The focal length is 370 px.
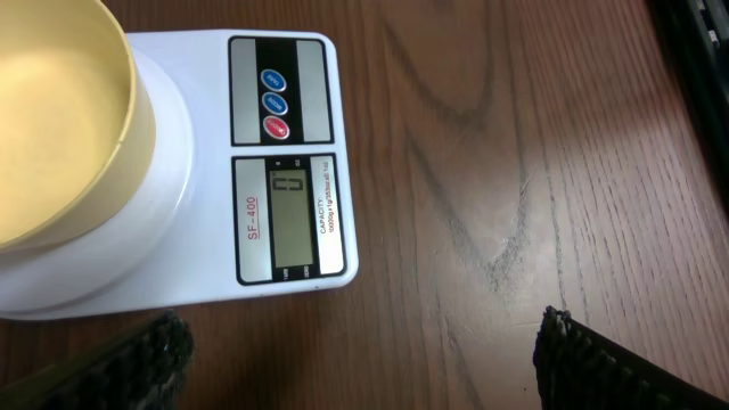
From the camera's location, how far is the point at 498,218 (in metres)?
0.225

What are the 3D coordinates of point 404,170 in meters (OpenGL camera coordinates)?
(0.023, 0.021, -0.226)

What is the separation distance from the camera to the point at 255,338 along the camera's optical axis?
0.198 m

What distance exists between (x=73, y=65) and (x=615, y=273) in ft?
1.032

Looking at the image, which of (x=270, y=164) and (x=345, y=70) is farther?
(x=345, y=70)

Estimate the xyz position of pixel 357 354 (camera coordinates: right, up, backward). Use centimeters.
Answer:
(-0.5, -8.1, -20.0)

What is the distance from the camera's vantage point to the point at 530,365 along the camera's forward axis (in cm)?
20.7

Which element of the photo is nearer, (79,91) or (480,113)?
(79,91)

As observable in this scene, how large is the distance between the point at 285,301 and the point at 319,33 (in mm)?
160

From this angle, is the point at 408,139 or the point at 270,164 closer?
the point at 270,164

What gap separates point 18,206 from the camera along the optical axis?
16.3cm

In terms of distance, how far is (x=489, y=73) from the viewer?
24.7 cm

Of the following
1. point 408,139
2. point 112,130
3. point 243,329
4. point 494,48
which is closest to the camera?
point 112,130

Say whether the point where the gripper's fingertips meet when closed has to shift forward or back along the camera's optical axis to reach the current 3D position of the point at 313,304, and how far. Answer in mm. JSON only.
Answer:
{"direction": "forward", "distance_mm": 109}

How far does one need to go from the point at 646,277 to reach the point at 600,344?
0.191 meters

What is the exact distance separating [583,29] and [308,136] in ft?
0.703

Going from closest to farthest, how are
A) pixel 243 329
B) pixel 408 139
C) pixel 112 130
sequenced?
pixel 112 130
pixel 243 329
pixel 408 139

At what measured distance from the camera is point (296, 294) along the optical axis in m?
0.205

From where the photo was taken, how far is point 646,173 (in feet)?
0.788

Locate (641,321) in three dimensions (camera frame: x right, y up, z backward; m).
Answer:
(0.163, -0.069, -0.218)

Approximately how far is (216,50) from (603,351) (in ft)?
0.729

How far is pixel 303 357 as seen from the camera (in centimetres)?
19.8

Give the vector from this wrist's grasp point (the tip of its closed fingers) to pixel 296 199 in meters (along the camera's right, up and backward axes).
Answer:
(-0.037, 0.037, -0.103)

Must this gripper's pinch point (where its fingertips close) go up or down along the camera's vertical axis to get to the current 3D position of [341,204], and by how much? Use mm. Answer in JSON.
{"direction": "up", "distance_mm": 34}

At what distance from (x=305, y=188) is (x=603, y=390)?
0.158 meters

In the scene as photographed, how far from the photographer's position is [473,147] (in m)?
0.234

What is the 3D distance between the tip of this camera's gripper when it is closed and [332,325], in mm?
114
